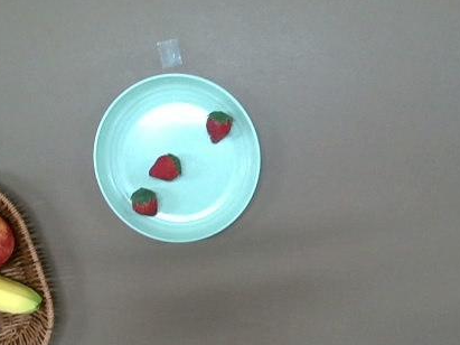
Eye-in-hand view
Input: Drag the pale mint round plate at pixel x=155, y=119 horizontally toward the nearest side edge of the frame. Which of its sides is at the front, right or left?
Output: left
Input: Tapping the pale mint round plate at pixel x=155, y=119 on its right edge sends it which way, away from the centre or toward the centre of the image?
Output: away from the centre
